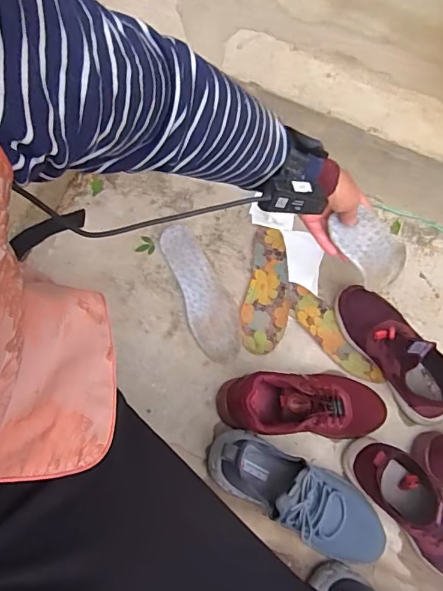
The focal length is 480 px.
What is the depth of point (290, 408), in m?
0.690
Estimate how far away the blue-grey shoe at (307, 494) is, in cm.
69.1
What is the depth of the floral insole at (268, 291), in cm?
83.7
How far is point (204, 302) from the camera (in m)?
0.830
